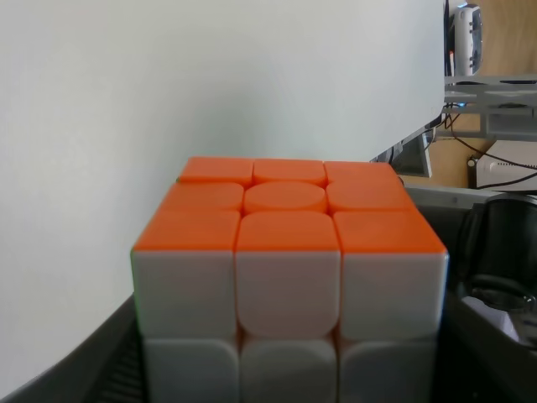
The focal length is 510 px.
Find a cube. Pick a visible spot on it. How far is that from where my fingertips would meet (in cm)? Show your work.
Where the fingertips would meet: at (286, 321), depth ≈ 12.0 cm
Cube: at (288, 249), depth ≈ 8.3 cm
Ahead = object depth - fingertip depth = 8.3 - 12.0 = -3.7 cm
Right of the fingertips ≈ -0.1 cm
Down from the fingertips ≈ -2.0 cm
Distance = √(ahead² + right² + down²) = √((-3.7)² + (-0.1)² + (-2.0)²) = 4.2 cm
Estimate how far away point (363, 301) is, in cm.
8.7
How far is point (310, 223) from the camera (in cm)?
9.2
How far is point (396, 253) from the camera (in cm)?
8.4
